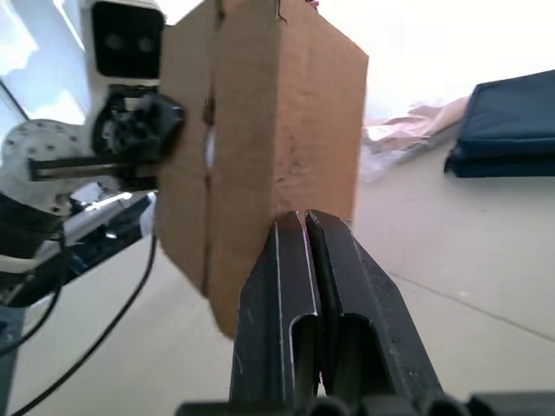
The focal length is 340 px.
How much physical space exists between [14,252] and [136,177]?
0.483ft

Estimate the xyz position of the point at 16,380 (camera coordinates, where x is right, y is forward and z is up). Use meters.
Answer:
(-0.300, 0.386, -0.200)

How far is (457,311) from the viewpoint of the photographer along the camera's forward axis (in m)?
0.27

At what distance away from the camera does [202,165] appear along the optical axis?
0.12m

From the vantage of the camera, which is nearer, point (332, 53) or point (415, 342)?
point (415, 342)

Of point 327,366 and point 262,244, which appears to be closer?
point 327,366

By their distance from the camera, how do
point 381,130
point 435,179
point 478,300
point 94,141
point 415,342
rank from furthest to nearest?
1. point 381,130
2. point 435,179
3. point 478,300
4. point 94,141
5. point 415,342

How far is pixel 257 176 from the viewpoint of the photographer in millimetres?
98

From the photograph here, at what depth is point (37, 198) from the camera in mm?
252

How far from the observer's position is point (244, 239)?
0.338 ft

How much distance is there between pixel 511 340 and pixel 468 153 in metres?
0.26

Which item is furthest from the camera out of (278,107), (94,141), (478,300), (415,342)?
(478,300)

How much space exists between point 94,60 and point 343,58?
0.470ft

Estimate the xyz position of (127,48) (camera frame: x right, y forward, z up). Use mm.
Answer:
(-83, 186, 88)

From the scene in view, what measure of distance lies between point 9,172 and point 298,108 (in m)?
0.24

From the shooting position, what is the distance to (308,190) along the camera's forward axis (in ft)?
0.35

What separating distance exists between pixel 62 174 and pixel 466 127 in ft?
1.53

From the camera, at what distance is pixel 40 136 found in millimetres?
248

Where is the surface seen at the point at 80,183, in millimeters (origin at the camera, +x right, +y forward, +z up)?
(-156, 267, 18)

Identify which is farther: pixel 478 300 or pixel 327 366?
pixel 478 300

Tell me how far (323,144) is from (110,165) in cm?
12.5

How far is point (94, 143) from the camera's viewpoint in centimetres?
20.7

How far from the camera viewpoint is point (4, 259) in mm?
253
